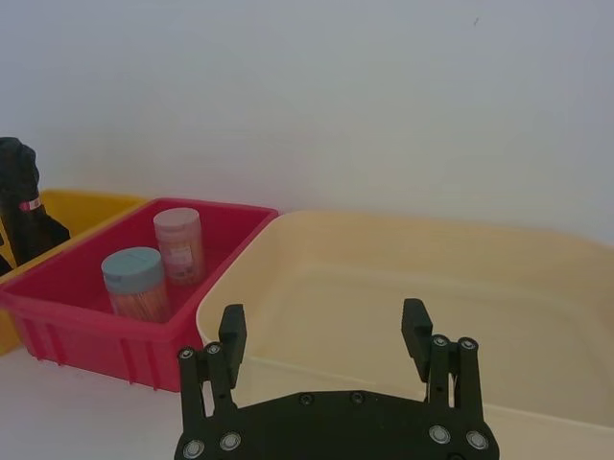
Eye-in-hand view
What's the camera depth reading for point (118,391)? 31.5cm
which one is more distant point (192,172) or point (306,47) Point (192,172)
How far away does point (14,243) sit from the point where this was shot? 44.5cm
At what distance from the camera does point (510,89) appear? 36.0cm
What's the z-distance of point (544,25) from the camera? 33.2cm
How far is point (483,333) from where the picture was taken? 37.3cm
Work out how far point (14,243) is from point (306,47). 41.0cm
